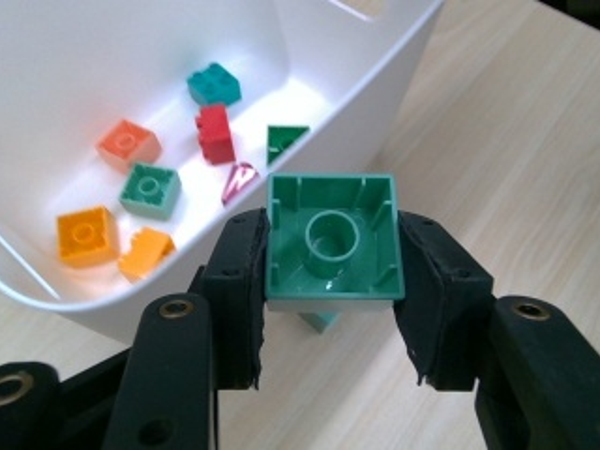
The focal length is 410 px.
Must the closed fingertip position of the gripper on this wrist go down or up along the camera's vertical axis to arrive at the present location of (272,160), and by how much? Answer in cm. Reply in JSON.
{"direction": "up", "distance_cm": 5.3}

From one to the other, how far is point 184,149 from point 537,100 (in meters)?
0.318

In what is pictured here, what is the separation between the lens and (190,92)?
1.097 ft

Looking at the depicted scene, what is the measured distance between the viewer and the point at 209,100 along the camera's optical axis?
0.320 meters

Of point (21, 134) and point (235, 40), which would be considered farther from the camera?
point (235, 40)

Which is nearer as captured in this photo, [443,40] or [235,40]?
[235,40]

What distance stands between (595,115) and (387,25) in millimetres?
238

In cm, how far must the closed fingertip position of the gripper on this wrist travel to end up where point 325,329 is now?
16.8

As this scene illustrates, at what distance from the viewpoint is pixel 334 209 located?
0.099 metres

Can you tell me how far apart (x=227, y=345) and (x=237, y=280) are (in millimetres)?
14

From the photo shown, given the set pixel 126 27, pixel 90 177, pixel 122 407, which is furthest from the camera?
pixel 90 177

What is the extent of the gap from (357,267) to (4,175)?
24.9 centimetres

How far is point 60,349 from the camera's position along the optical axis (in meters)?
0.252

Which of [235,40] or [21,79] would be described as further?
[235,40]

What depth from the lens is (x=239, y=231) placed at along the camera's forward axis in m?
0.089

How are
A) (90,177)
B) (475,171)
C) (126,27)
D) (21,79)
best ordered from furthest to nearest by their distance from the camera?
1. (475,171)
2. (90,177)
3. (126,27)
4. (21,79)

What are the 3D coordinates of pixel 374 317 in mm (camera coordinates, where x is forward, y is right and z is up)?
(274, 50, -62)

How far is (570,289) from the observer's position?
0.962 feet

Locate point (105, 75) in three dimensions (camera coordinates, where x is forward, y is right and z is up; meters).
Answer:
(0.277, -0.134, 0.103)

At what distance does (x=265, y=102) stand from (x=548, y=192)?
24.4 centimetres

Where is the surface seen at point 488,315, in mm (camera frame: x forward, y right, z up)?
(67, 31, -15)

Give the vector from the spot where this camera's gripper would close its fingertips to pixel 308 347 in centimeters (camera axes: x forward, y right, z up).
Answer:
(15.0, -0.4, -7.3)

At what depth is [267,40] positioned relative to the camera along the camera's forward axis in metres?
0.342

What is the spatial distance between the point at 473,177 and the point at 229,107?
20.8 centimetres

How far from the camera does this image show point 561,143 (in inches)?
13.85

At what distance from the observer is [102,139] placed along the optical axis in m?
0.302

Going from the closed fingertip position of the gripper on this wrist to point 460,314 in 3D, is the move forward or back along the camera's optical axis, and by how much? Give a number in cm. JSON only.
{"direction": "back", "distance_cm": 4.5}
